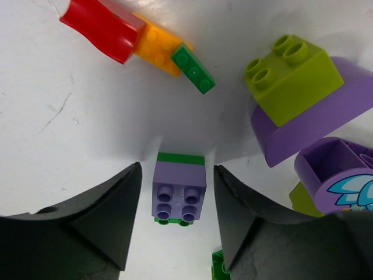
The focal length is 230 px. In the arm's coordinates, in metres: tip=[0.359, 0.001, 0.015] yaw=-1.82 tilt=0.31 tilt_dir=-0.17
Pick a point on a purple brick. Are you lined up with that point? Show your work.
Purple brick: pixel (179, 189)
Going straight down, the gripper lands at: (176, 168)
Gap right in the image ~ 0.004 m
Gap up in the image ~ 0.001 m
Image right, in the arm's axes = (cos(yaw), sin(yaw)) = (cos(-1.82), sin(-1.82)) = (-0.247, -0.969)
Image up, in the arm's axes = (-sin(yaw), cos(yaw)) = (0.969, -0.247)
Move = gap right * image right + gap up * image up = 0.004 * (-0.247, -0.969) + 0.001 * (0.969, -0.247) = (0.000, -0.004) m
Goal = tip + move = (0.359, 0.001) + (0.000, -0.004) = (0.359, -0.003) m
Distance to move = sqrt(0.000**2 + (-0.004)**2) = 0.004 m
Lined up (within 0.02 m)? 0.004 < 0.02, so yes
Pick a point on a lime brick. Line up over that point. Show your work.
Lime brick: pixel (292, 76)
Going straight down, the gripper lands at: (176, 168)
Gap right in the image ~ 0.050 m
Gap up in the image ~ 0.070 m
Image right, in the arm's axes = (cos(yaw), sin(yaw)) = (cos(-1.82), sin(-1.82)) = (-0.247, -0.969)
Image up, in the arm's axes = (-sin(yaw), cos(yaw)) = (0.969, -0.247)
Move = gap right * image right + gap up * image up = 0.050 * (-0.247, -0.969) + 0.070 * (0.969, -0.247) = (0.055, -0.066) m
Goal = tip + move = (0.359, 0.001) + (0.055, -0.066) = (0.414, -0.065) m
Distance to move = sqrt(0.055**2 + (-0.066)**2) = 0.086 m
Lined up already (within 0.02 m)? 0.086 >= 0.02, so no
